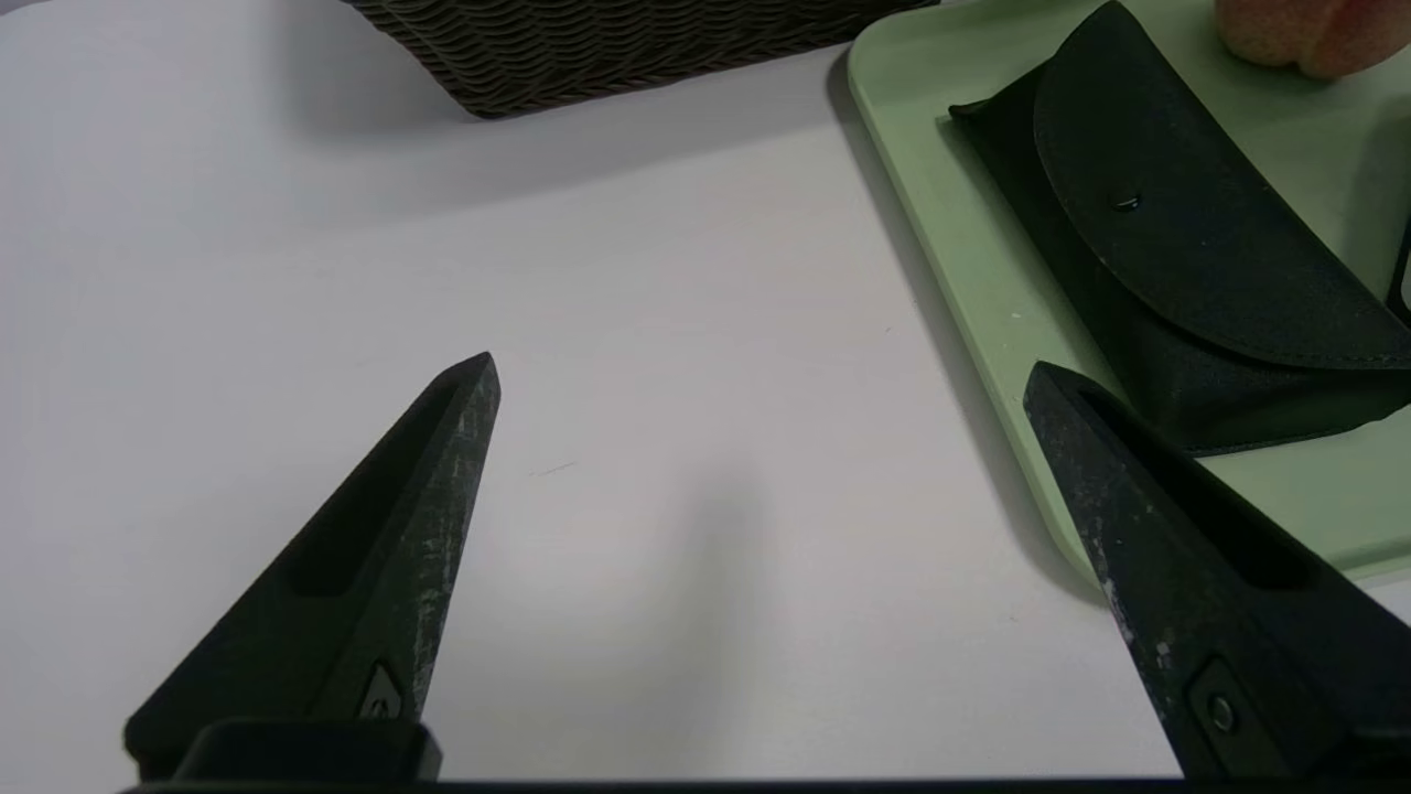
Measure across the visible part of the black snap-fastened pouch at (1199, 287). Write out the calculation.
Actual span ≈ 16.3 cm
Opposite edges: (1017, 81), (1329, 434)
Apparent span = sqrt((1329 - 1017)^2 + (434 - 81)^2) = 471 px
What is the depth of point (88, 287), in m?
0.294
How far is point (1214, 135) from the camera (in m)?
0.239
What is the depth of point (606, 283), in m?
0.277
